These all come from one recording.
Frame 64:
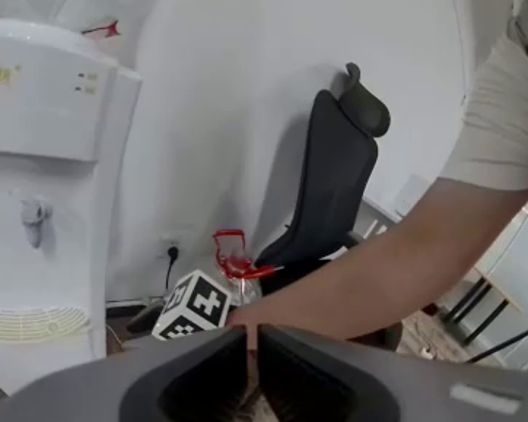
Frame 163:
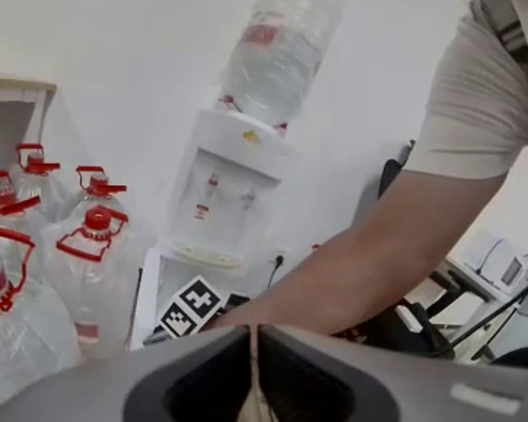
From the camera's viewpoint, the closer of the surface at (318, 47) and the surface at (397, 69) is the surface at (318, 47).
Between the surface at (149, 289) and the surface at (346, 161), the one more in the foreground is the surface at (149, 289).
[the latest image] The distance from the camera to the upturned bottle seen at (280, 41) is 50.8 cm.
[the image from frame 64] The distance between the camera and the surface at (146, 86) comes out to 41.0 cm.
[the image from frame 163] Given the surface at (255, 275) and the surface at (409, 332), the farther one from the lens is the surface at (255, 275).
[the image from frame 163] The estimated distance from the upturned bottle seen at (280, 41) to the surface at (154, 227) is 80.9 cm.
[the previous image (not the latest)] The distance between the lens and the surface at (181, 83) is 45.1 cm.
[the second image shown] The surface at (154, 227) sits 86.6 cm from the camera.
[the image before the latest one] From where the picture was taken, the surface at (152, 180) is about 54.0 cm away.
